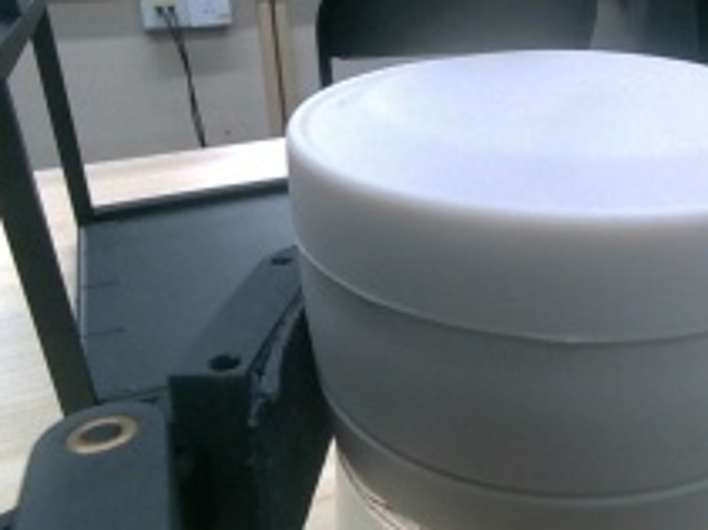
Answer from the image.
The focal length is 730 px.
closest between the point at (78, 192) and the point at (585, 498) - The point at (585, 498)
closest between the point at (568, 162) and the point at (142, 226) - The point at (568, 162)
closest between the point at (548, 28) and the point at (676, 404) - The point at (676, 404)
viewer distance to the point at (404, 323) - 0.062m
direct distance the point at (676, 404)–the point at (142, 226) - 0.435m
